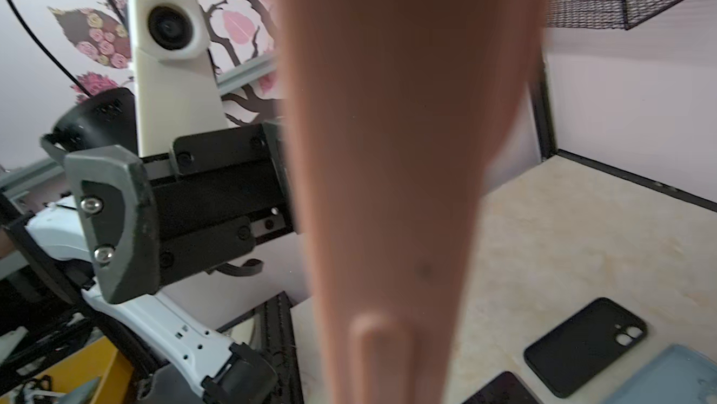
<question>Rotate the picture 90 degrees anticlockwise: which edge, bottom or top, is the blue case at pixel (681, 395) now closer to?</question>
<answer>Top.</answer>
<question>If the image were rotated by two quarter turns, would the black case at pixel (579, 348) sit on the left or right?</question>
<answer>Left.</answer>
